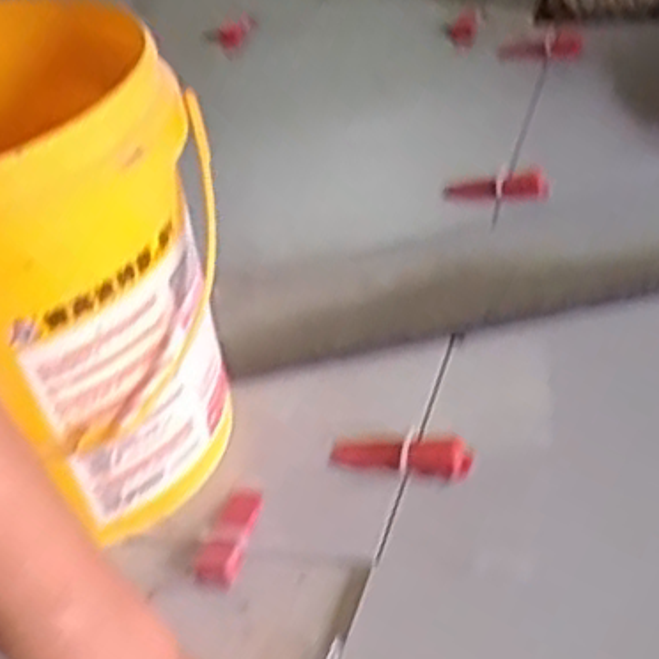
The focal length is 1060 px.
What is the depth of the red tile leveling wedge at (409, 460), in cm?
65.4
